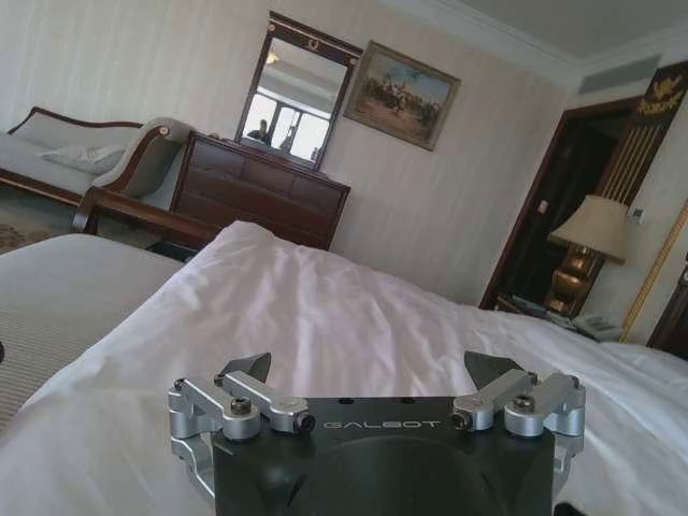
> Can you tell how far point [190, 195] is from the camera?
2870 mm
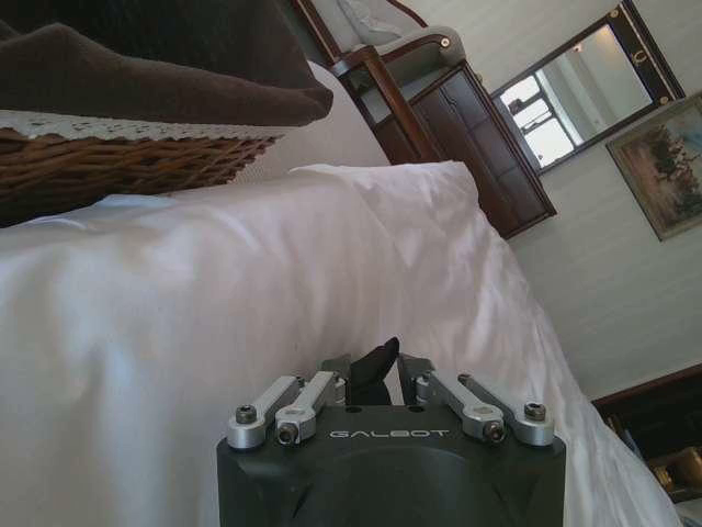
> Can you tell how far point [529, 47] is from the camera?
2954 mm
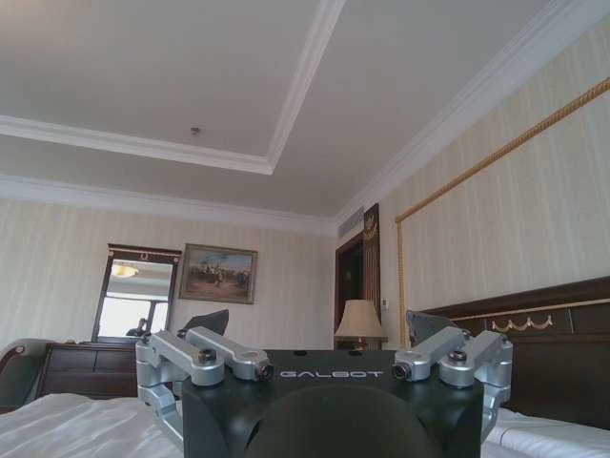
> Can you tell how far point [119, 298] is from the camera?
3698 mm
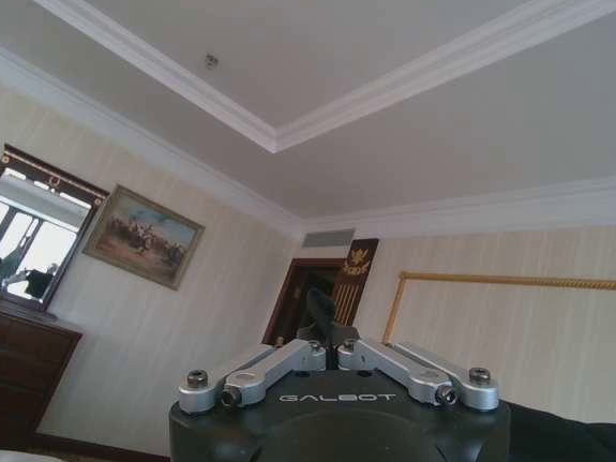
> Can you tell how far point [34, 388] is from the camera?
2530 mm
